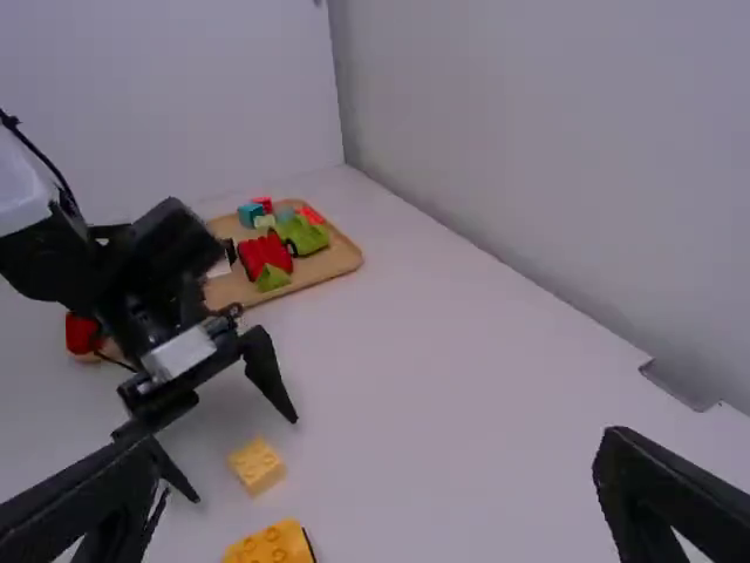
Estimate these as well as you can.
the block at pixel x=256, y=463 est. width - 33 mm.
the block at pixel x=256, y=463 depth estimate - 371 mm.
